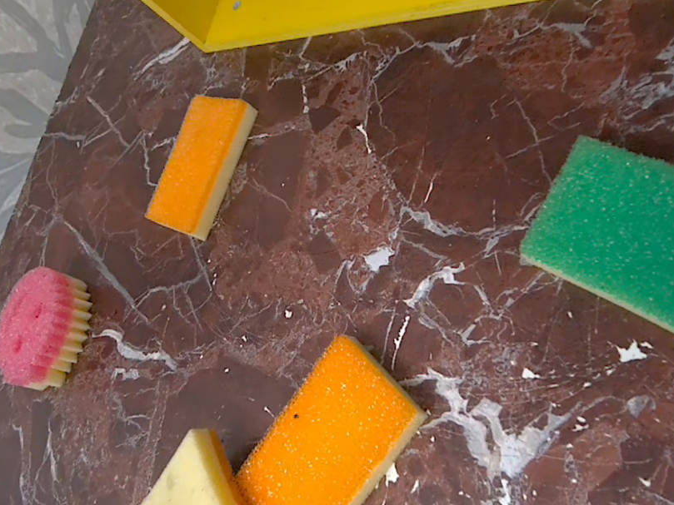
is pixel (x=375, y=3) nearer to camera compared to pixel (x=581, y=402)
No.

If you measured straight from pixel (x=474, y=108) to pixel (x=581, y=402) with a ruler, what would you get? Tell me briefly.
Straight line: 0.183 metres.

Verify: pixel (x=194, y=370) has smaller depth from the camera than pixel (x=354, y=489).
No.

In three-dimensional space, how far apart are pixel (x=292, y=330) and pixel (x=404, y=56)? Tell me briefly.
Looks like 0.205 metres.

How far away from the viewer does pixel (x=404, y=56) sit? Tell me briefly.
About 0.416 metres.

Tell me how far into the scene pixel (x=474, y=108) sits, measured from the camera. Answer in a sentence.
I'd estimate 0.369 metres.

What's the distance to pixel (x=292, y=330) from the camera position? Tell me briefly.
Around 0.399 metres.

